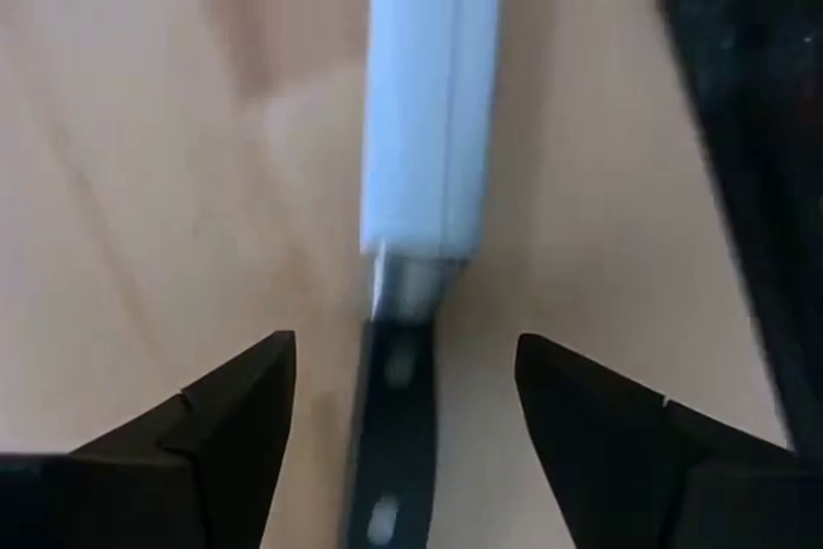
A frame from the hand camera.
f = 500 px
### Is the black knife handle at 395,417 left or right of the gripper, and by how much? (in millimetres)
3 millimeters to the left

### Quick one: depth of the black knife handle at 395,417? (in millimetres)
roughly 102 millimeters

